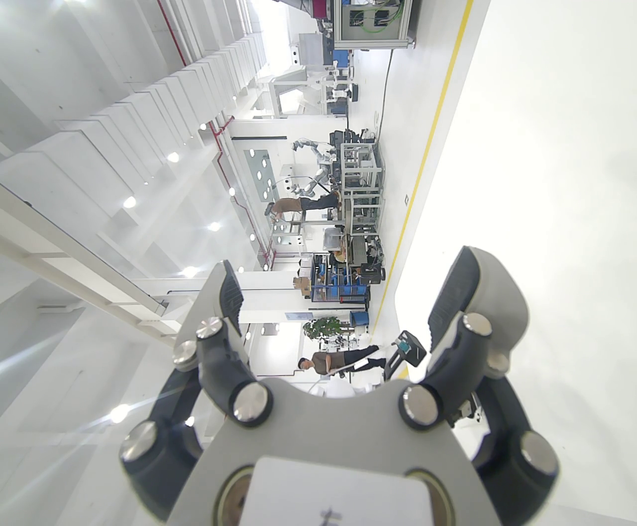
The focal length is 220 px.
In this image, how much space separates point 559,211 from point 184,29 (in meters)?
5.783

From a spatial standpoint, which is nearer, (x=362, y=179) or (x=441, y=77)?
(x=441, y=77)

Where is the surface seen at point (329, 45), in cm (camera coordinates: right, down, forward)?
(-19.5, -457.1, 505.0)

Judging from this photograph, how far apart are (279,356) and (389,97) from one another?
684.2 cm

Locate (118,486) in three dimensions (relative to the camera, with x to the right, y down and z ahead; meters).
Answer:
(-3.558, 3.891, 3.524)

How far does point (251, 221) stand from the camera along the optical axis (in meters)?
6.437

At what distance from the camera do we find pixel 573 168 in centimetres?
23.9

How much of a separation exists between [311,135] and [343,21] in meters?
3.507

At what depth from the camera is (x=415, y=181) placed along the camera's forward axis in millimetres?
2617

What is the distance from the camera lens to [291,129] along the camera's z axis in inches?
225.41

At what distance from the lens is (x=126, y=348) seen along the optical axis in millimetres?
3905

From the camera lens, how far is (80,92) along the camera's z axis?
2.691 metres

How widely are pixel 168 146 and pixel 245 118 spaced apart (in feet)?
10.999

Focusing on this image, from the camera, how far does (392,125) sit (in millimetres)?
3489

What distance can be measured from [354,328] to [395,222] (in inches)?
143.57

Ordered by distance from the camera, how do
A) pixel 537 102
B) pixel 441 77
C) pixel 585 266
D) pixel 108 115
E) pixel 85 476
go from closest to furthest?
pixel 585 266 < pixel 537 102 < pixel 441 77 < pixel 108 115 < pixel 85 476

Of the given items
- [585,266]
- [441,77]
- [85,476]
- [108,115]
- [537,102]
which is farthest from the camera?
[85,476]

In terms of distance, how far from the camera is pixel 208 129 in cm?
484.4

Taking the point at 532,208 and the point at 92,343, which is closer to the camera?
the point at 532,208

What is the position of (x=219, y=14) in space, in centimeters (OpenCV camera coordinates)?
(-235.6, -461.4, 441.4)

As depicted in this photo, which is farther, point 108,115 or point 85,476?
point 85,476

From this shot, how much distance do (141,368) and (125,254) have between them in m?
2.516

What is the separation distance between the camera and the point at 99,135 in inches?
90.48
